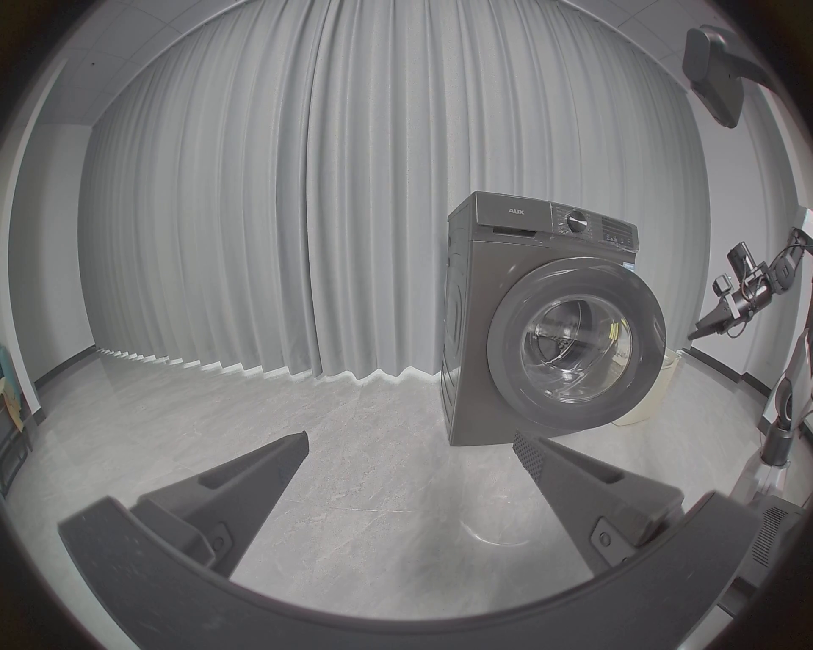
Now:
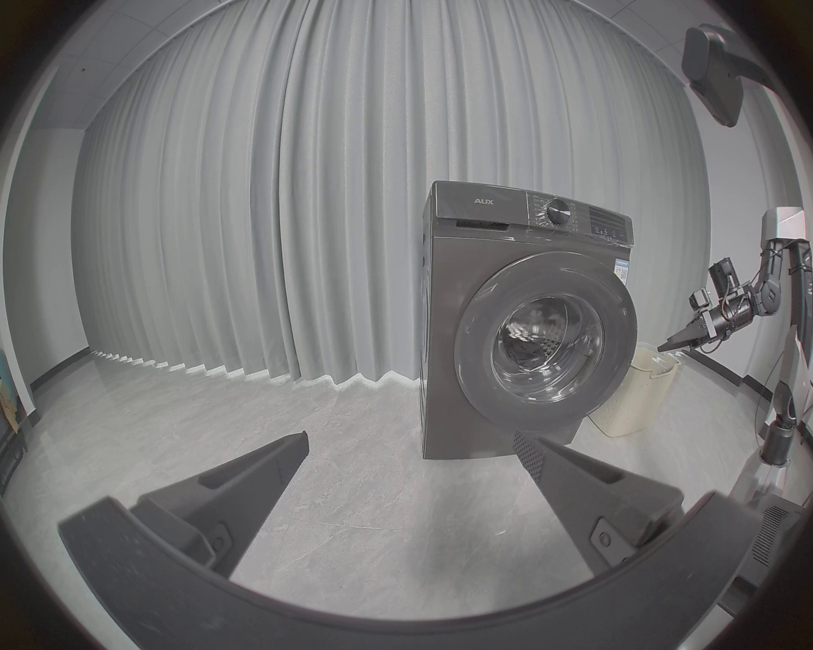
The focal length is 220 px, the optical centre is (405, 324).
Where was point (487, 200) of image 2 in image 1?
[518, 210]
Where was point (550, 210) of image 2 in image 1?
[570, 219]
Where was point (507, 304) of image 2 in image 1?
[536, 306]
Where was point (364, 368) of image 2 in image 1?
[385, 364]
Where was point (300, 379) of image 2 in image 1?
[321, 375]
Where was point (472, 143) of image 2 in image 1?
[490, 151]
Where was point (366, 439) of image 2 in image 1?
[394, 430]
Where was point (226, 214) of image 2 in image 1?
[250, 212]
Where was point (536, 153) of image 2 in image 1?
[549, 163]
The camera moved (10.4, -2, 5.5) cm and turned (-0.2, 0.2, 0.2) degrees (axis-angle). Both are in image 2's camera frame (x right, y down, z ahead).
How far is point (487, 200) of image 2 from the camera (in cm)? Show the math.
Same point in image 1: (518, 210)
Lens distortion: too large to triangulate
Estimated depth: about 42.0 cm
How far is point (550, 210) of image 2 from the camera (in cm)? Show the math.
Same point in image 1: (570, 219)
Lens distortion: too large to triangulate
Estimated depth: about 40.6 cm
